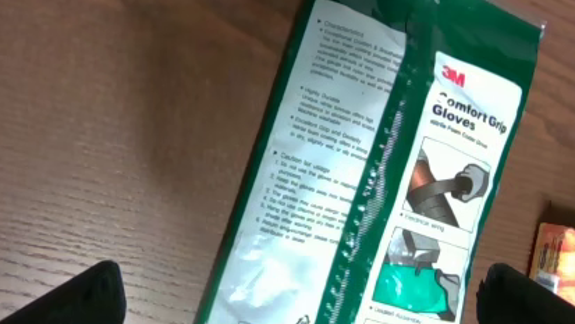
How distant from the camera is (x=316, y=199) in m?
0.220

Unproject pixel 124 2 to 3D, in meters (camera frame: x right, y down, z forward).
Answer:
(-0.076, -0.074, 0.206)

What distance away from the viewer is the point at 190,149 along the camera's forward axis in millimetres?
215

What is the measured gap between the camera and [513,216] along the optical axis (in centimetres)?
25.9

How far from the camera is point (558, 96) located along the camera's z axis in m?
0.265

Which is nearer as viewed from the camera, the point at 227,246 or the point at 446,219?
the point at 227,246

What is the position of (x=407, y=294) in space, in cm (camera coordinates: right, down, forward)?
(6.0, 6.6, 23.1)

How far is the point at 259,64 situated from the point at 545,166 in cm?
17.9

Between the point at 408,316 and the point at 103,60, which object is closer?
the point at 103,60

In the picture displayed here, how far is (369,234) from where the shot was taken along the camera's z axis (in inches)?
8.86

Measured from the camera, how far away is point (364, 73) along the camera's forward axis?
0.224 meters

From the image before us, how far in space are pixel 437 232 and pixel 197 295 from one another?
124mm

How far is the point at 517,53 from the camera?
0.253 m

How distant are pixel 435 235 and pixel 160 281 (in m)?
0.137

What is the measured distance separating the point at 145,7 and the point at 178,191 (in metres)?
0.088

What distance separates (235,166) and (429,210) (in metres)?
0.101

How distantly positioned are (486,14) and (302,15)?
10.9cm

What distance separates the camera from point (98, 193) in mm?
207

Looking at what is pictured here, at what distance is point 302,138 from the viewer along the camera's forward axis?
21.8 centimetres

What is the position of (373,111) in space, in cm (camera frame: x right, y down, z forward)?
(4.3, -2.5, 22.5)
